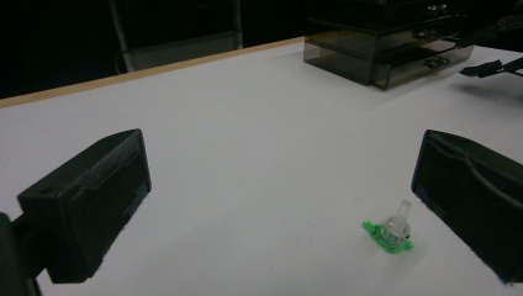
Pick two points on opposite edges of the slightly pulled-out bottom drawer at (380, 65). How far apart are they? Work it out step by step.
Real size: about 23.0 cm
Edge pixels: (316, 66), (453, 64)
Apparent size = sqrt((453 - 316)^2 + (66 - 64)^2) = 137 px
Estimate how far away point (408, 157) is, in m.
0.237
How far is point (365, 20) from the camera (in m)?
0.339
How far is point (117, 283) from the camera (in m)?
0.146
